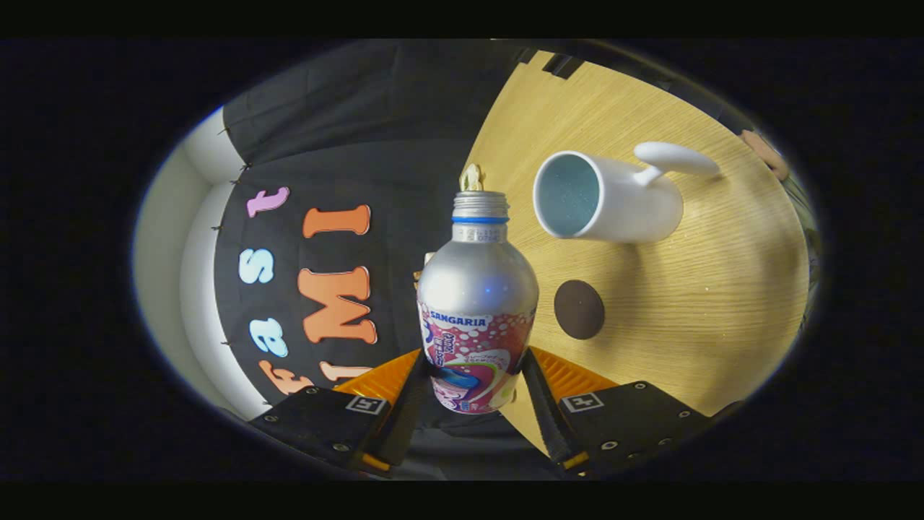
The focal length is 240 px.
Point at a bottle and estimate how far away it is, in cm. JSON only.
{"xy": [477, 303], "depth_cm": 9.4}
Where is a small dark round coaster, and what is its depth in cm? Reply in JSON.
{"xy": [579, 309], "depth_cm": 21.6}
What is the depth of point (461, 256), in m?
0.10
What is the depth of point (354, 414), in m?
0.06
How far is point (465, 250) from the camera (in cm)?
10.2
